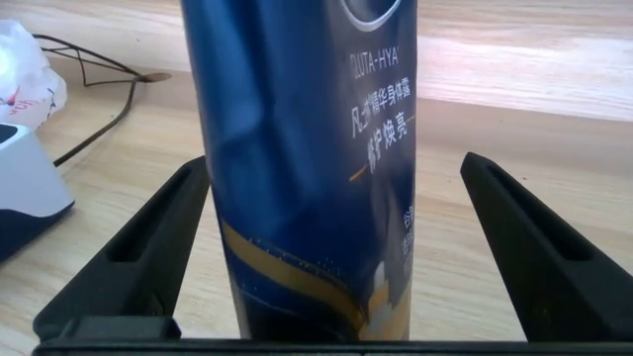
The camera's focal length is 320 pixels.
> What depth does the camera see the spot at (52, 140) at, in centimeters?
Roughly 35.0 centimeters
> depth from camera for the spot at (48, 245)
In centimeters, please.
Roughly 22.5 centimeters
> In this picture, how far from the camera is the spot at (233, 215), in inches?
Roughly 2.5 inches
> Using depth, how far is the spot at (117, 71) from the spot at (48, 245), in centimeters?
Roughly 41.2 centimeters
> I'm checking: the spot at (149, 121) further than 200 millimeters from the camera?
Yes
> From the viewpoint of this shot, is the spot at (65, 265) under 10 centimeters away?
No
